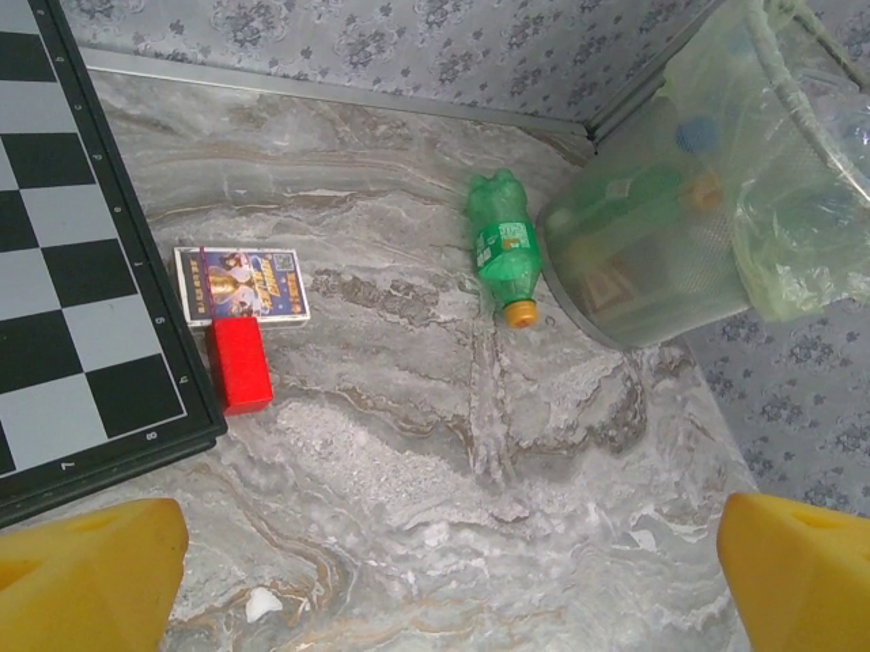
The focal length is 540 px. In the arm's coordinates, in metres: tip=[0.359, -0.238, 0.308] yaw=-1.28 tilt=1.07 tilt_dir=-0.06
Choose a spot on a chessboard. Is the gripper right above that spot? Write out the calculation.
Chessboard: pixel (106, 400)
Where the gripper would land: (189, 600)
Gap right in the picture ~ -0.070 m
Gap up in the picture ~ 0.094 m
Picture right, in the arm's axes = (cos(yaw), sin(yaw)) = (cos(-1.28), sin(-1.28)) = (0.287, -0.958)
Picture up, in the arm's axes = (-sin(yaw), cos(yaw)) = (0.958, 0.287)
Move = gap right * picture right + gap up * picture up = -0.070 * (0.287, -0.958) + 0.094 * (0.958, 0.287) = (0.070, 0.094) m
Goal = tip + move = (0.359, -0.238) + (0.070, 0.094) = (0.429, -0.144) m
Distance to move = sqrt(0.070**2 + 0.094**2) = 0.117 m
Lined up (within 0.02 m)? 0.117 >= 0.02, so no
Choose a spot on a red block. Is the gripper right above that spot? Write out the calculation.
Red block: pixel (239, 367)
Where the gripper would land: (189, 600)
Gap right in the picture ~ -0.004 m
Gap up in the picture ~ 0.135 m
Picture right, in the arm's axes = (cos(yaw), sin(yaw)) = (cos(-1.28), sin(-1.28)) = (0.287, -0.958)
Picture up, in the arm's axes = (-sin(yaw), cos(yaw)) = (0.958, 0.287)
Move = gap right * picture right + gap up * picture up = -0.004 * (0.287, -0.958) + 0.135 * (0.958, 0.287) = (0.128, 0.043) m
Goal = tip + move = (0.359, -0.238) + (0.128, 0.043) = (0.487, -0.195) m
Distance to move = sqrt(0.128**2 + 0.043**2) = 0.135 m
Lined up (within 0.02 m)? 0.135 >= 0.02, so no
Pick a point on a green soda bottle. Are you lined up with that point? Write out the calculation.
Green soda bottle: pixel (506, 245)
Where the gripper would land: (189, 600)
Gap right in the picture ~ 0.201 m
Gap up in the picture ~ 0.300 m
Picture right, in the arm's axes = (cos(yaw), sin(yaw)) = (cos(-1.28), sin(-1.28)) = (0.287, -0.958)
Picture up, in the arm's axes = (-sin(yaw), cos(yaw)) = (0.958, 0.287)
Move = gap right * picture right + gap up * picture up = 0.201 * (0.287, -0.958) + 0.300 * (0.958, 0.287) = (0.345, -0.106) m
Goal = tip + move = (0.359, -0.238) + (0.345, -0.106) = (0.704, -0.344) m
Distance to move = sqrt(0.345**2 + (-0.106)**2) = 0.361 m
Lined up (within 0.02 m)? 0.361 >= 0.02, so no
